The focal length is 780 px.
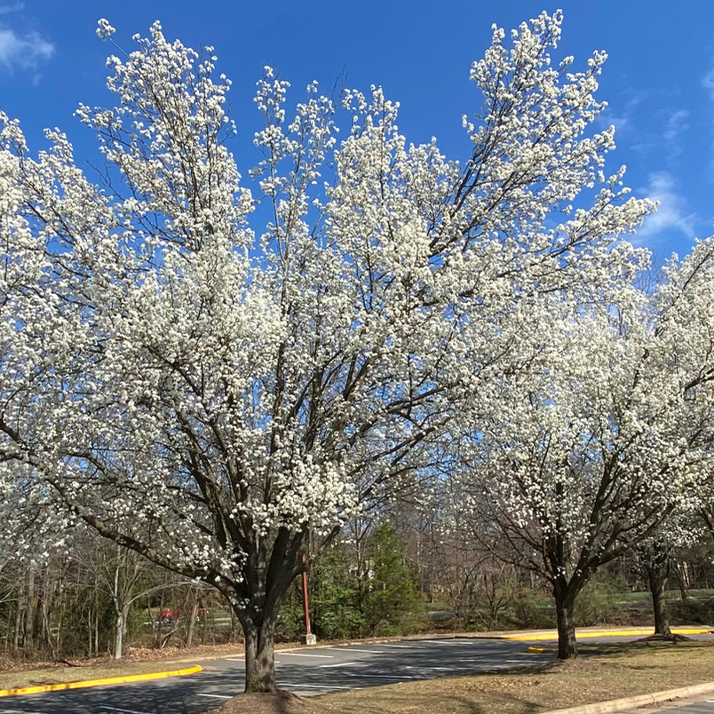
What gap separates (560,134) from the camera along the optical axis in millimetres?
10525

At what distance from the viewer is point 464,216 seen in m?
10.3

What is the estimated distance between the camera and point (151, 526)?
9793 mm

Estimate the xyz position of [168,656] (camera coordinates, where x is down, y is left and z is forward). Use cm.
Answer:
(891, 563, 2327)

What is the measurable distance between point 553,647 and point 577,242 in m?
14.4

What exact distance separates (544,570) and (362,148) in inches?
357

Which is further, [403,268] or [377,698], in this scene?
[377,698]

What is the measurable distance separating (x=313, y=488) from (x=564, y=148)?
574 cm

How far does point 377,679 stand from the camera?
1501 cm

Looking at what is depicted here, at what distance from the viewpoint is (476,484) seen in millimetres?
13524

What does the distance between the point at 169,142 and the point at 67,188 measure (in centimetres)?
144

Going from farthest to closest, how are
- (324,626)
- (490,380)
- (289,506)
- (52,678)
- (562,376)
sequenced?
1. (324,626)
2. (52,678)
3. (562,376)
4. (490,380)
5. (289,506)

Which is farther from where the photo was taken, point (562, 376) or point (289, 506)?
point (562, 376)

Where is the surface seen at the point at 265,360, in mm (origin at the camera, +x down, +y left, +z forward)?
(33, 1096, 9275)

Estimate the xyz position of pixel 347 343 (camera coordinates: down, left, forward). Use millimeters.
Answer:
(-167, 116, 9273)

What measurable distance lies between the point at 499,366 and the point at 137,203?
197 inches

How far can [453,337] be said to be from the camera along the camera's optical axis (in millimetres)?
9666

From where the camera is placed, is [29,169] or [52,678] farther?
[52,678]

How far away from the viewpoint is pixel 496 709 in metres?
9.53

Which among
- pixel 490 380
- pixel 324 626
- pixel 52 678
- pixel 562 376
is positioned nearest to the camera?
pixel 490 380

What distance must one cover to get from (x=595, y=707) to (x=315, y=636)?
1874 centimetres

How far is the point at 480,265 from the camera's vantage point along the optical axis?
375 inches

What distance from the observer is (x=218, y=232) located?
9.21 meters
